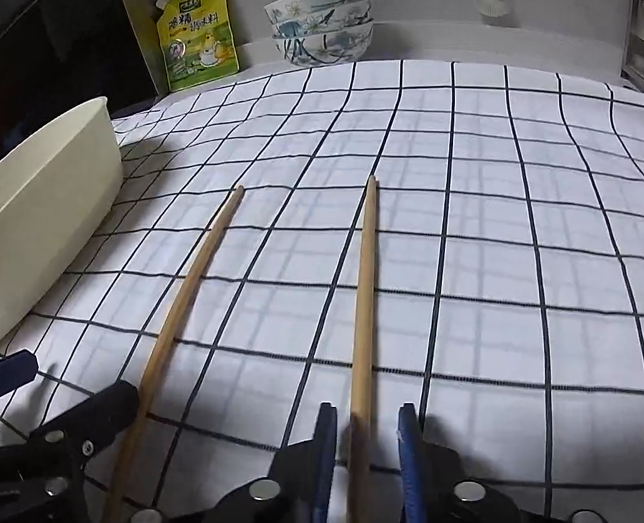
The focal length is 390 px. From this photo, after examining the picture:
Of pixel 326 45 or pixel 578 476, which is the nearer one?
pixel 578 476

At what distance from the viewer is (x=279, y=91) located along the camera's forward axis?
0.362 m

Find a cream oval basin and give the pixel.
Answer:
(15, 229)

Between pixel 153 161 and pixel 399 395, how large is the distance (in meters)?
0.320

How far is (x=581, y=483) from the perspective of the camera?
0.292 ft

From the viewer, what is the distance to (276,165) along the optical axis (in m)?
0.266

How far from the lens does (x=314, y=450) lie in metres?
0.089

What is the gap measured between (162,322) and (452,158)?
19.8 centimetres

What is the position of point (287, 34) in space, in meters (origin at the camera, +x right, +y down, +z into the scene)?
(-0.043, -0.251, 0.368)

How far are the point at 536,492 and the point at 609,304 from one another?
92 mm

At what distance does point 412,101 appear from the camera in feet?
1.009

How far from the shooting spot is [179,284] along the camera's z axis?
200mm

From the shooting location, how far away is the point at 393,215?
0.203m

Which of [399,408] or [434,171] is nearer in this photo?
[399,408]

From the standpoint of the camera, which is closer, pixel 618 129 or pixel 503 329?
pixel 503 329

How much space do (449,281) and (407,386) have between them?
5.5cm

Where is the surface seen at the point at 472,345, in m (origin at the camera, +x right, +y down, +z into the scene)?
(0.058, 0.032, 0.139)

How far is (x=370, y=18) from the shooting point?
37.1 centimetres
